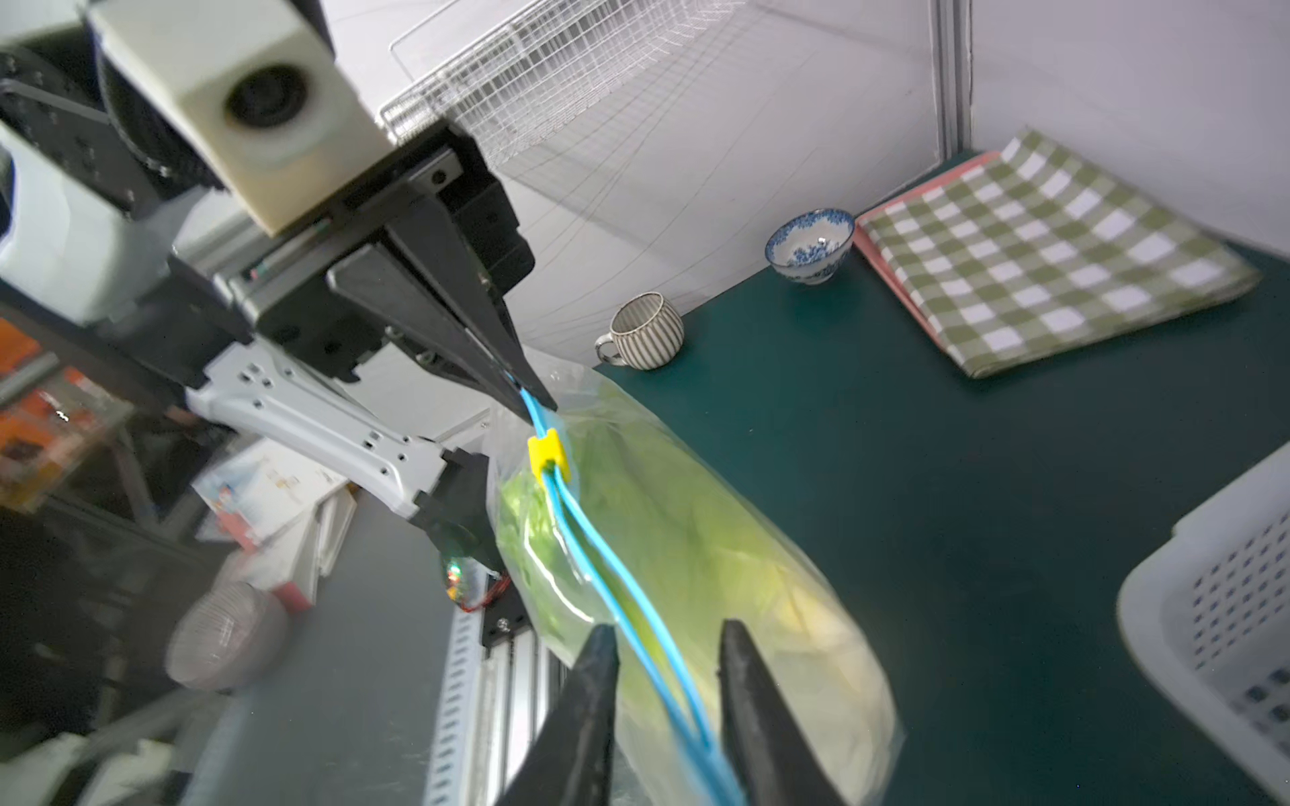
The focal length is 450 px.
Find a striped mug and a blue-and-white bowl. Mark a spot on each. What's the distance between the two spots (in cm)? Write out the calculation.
Striped mug: at (647, 331), depth ≈ 63.6 cm
Blue-and-white bowl: at (803, 239), depth ≈ 67.4 cm
Difference across the image ≈ 26.6 cm
Depth difference = 67.4 − 63.6 = 3.8 cm
Total distance = √(difference across the image² + depth difference²) = √(26.6² + 3.8²) = 26.9 cm
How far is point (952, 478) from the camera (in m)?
0.398
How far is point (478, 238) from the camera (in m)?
0.186
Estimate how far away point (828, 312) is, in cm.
60.8
